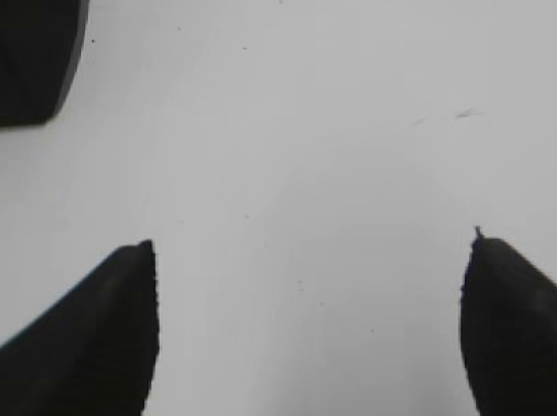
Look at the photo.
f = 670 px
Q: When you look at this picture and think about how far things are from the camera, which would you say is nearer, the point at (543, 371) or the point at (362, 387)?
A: The point at (543, 371), by the look of it.
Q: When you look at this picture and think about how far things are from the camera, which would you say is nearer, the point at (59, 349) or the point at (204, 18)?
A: The point at (59, 349), by the look of it.
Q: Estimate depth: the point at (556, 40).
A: About 0.400 metres.
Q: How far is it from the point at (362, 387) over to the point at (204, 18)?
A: Just about 0.252 metres.
